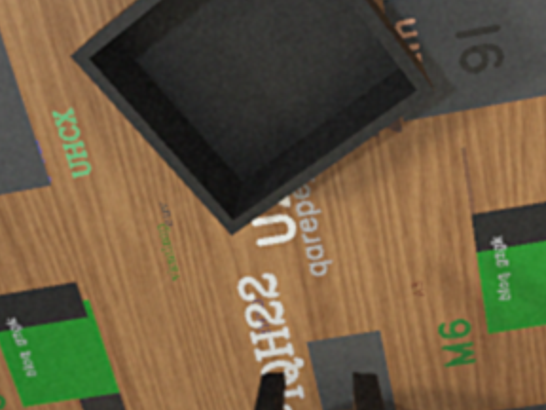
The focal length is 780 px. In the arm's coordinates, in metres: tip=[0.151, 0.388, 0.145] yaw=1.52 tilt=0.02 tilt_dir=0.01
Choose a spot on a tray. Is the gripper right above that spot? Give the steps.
Tray: pixel (256, 61)
Where the gripper would land: (317, 165)
Error right in the picture ≈ -0.022 m
Error up in the picture ≈ 0.029 m
Picture right, in the arm's axes = (cos(yaw), sin(yaw)) = (cos(1.52), sin(1.52)) = (0.051, 0.999)
Picture up, in the arm's axes = (-sin(yaw), cos(yaw)) = (-0.999, 0.051)
Move = error right × picture right + error up × picture up = -0.022 × (0.051, 0.999) + 0.029 × (-0.999, 0.051) = (-0.030, -0.020) m
Target = tip + move = (0.151, 0.388) + (-0.030, -0.020) = (0.121, 0.368) m
Distance to move = √((-0.030)² + (-0.020)²) = 0.036 m
Lined up (within 0.02 m)? 0.036 ≥ 0.02, so no
